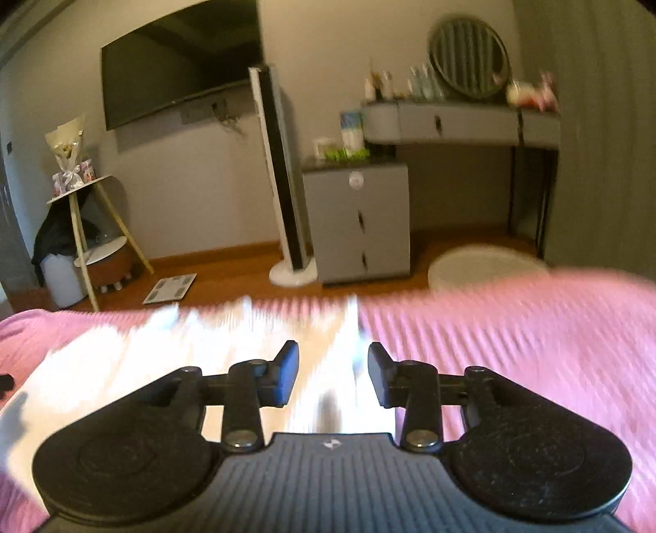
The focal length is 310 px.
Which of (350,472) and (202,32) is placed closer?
(350,472)

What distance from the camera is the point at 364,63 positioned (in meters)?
1.17

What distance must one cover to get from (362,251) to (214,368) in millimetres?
1033

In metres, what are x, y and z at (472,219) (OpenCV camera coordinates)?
(0.798, -0.325, 1.593)

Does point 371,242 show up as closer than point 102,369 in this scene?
No

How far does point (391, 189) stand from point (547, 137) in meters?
0.77

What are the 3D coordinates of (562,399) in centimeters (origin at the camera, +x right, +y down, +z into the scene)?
(19.2, 10.3, 18.7)

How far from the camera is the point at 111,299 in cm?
151.7

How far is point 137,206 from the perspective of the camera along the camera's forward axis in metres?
1.58

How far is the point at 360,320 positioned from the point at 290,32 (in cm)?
145.5

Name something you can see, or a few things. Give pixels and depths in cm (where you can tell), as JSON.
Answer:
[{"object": "white tower fan", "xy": [283, 172], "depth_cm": 126.2}, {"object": "tripod side table", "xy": [80, 188], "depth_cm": 126.9}, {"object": "grey dressing table", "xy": [459, 123], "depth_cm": 99.4}, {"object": "round mirror", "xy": [470, 66]}, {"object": "wall-mounted television", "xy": [181, 62], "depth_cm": 113.3}, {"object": "bathroom scale", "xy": [170, 289], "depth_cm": 151.9}]

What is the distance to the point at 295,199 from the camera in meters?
1.34

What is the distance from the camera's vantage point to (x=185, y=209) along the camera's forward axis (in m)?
1.61

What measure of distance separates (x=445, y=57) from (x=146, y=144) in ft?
5.46

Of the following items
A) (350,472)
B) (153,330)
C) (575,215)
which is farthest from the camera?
(575,215)

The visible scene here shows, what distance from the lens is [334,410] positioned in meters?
0.20

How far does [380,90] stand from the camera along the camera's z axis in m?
1.20

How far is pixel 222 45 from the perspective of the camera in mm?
1114
